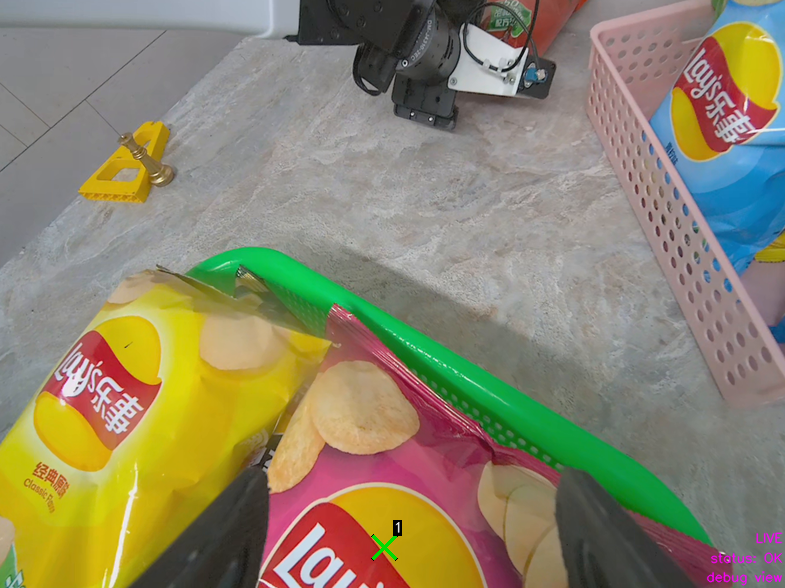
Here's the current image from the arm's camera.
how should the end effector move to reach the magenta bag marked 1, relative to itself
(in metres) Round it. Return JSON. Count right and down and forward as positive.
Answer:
{"right_m": -0.01, "down_m": 0.08, "forward_m": 0.03}
